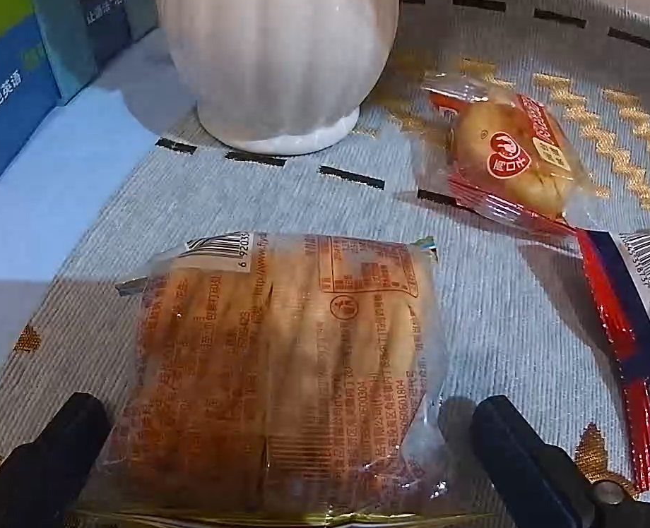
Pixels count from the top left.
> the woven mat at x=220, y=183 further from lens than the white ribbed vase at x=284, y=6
Yes.
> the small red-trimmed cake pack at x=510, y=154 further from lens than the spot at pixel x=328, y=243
Yes.
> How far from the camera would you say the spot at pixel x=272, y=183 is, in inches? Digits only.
6.6
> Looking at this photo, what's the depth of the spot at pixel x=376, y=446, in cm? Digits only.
8.2
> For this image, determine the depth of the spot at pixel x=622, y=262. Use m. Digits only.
0.125
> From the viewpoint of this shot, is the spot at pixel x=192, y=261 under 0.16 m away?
Yes.
